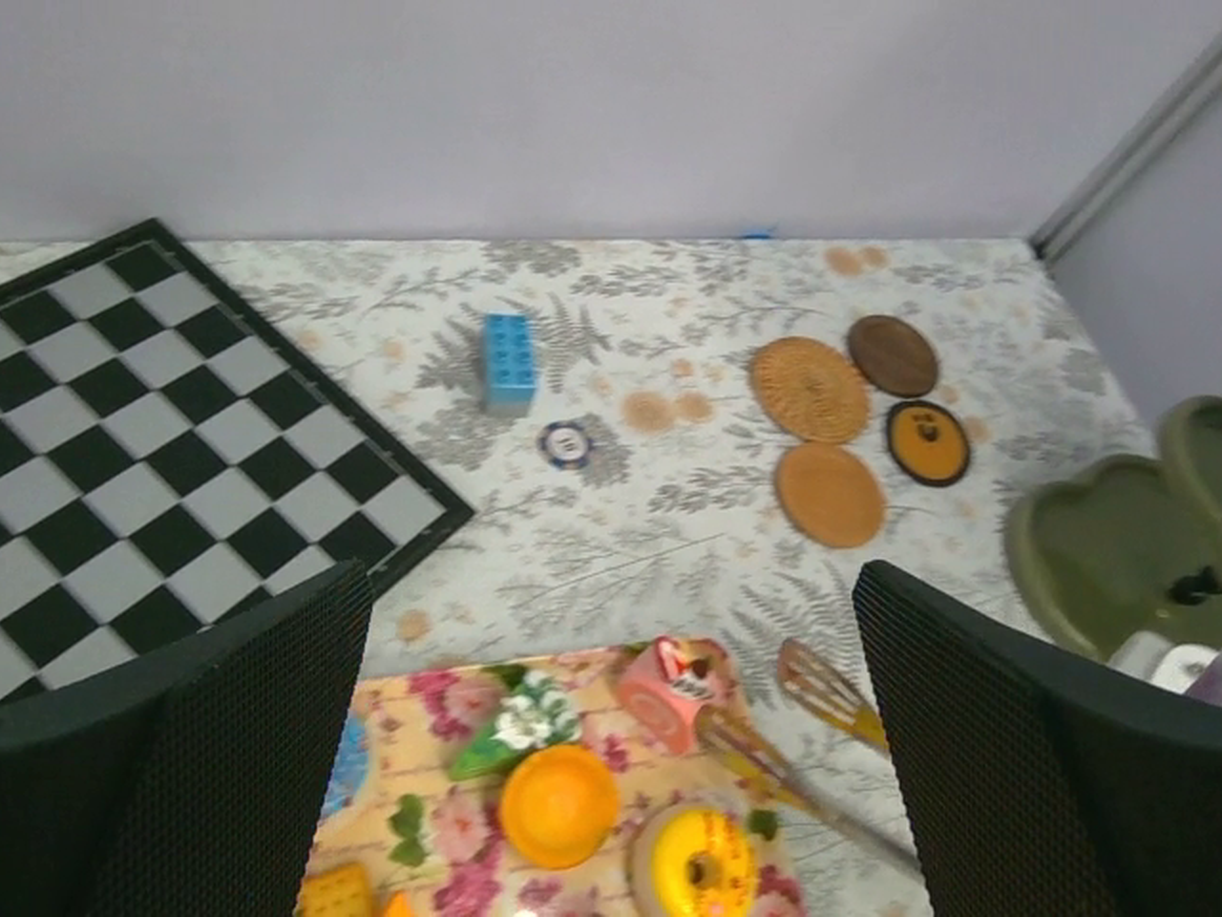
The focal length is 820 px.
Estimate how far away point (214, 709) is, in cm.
9.2
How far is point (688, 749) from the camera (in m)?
0.478
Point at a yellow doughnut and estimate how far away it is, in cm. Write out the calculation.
Location: (694, 870)
Opposite edges: (632, 860), (755, 860)
Size in the image = 755 − 632 = 123 px
True size ≈ 6.7 cm
Depth = focal length × true size / size in the image = 820 × 6.7 / 123 = 44.7 cm
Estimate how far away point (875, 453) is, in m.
0.667
